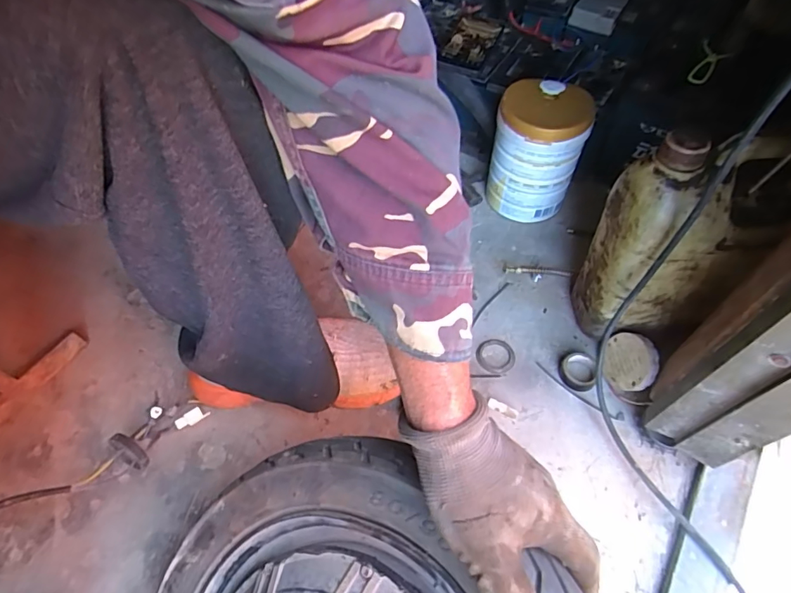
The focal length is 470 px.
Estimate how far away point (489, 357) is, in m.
0.612
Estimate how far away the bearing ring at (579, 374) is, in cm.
59.0
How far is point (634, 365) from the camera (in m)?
0.557
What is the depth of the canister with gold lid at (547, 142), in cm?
70.8
